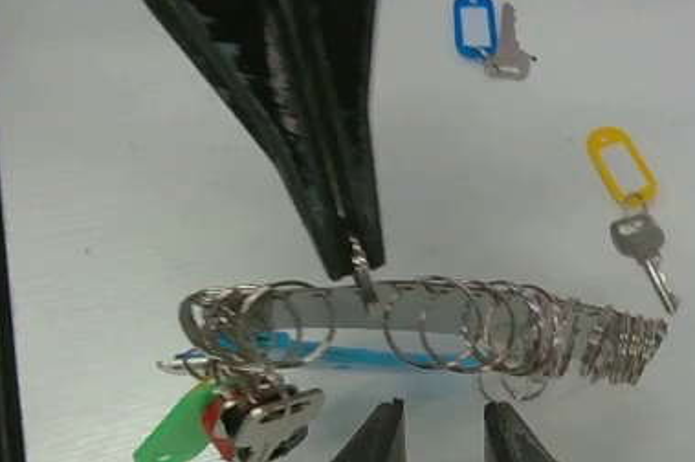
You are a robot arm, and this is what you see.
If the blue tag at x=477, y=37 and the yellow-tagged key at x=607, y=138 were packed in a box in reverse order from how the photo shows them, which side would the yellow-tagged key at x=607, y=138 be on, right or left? Left
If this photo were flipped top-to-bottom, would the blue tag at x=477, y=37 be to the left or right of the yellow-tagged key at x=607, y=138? Left
